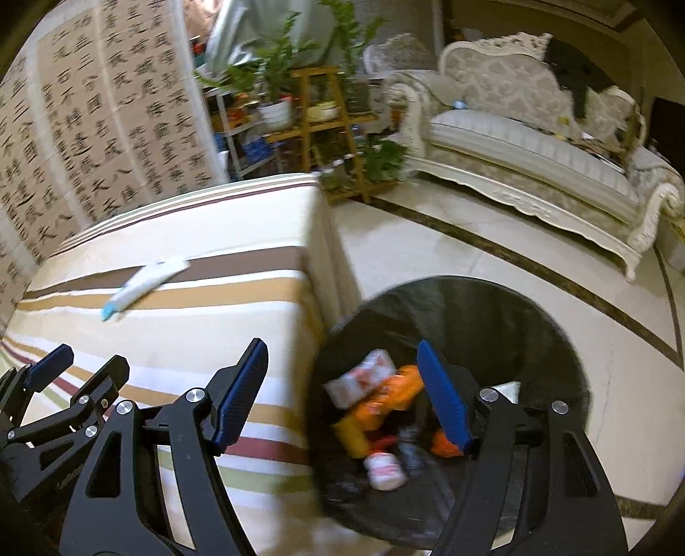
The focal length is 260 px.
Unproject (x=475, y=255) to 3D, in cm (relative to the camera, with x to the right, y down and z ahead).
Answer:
(59.0, -9.5, 108.0)

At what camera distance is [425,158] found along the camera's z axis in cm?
139.8

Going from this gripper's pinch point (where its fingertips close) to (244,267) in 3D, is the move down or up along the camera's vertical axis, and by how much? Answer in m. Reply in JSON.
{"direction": "up", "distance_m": 0.044}

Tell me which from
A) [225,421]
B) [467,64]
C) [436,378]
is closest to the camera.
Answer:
[225,421]

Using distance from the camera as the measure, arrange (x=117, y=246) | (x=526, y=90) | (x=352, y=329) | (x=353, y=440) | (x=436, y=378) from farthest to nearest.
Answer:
(x=526, y=90), (x=117, y=246), (x=352, y=329), (x=353, y=440), (x=436, y=378)

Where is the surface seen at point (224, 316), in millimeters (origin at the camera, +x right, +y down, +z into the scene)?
(-89, 30, 182)

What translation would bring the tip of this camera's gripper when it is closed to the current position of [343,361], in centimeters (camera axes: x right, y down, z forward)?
(-0.1, 4.7, 12.3)

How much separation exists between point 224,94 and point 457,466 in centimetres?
151.5

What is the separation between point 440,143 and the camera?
1.26 metres

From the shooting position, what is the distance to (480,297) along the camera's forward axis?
0.27m

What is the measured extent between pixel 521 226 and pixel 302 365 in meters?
1.44

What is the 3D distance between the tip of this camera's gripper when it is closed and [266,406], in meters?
0.06

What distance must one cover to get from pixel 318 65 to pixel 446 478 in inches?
69.23

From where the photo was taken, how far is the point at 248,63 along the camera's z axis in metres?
0.89

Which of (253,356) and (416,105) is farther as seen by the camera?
(416,105)

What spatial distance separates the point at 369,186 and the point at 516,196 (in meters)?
0.82

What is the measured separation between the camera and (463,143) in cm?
115.3

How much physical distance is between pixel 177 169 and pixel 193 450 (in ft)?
3.72

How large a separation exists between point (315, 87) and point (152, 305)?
1.20 m

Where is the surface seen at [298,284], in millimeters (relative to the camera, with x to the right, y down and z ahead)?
(-35, 6, 205)

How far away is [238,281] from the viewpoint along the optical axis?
207 mm

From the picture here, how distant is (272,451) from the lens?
115mm

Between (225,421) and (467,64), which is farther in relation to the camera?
(467,64)

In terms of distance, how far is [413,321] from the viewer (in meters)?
0.27

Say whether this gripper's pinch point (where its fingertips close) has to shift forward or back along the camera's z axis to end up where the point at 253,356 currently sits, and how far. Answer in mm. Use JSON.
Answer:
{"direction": "back", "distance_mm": 29}

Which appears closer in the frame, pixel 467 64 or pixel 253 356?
pixel 253 356

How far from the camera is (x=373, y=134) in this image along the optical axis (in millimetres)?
2261
